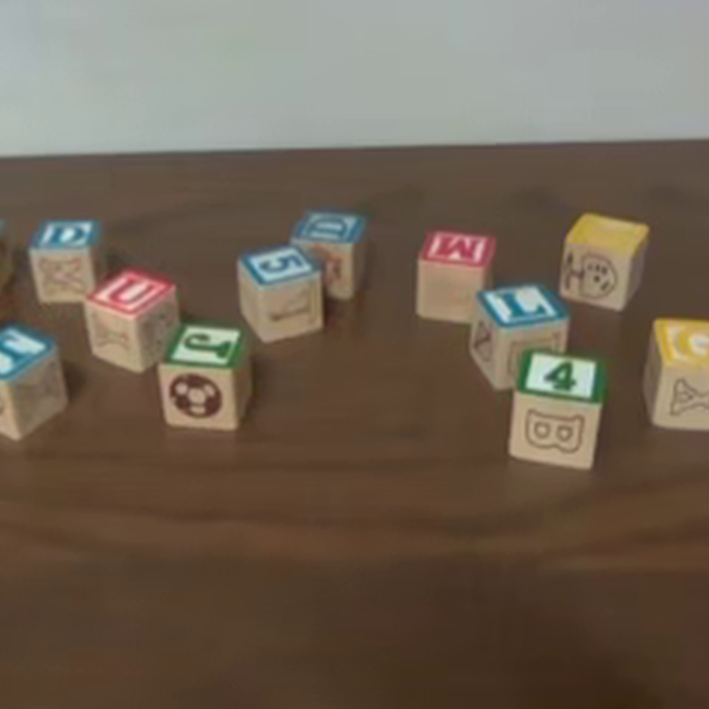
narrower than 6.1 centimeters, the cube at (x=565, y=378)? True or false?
true
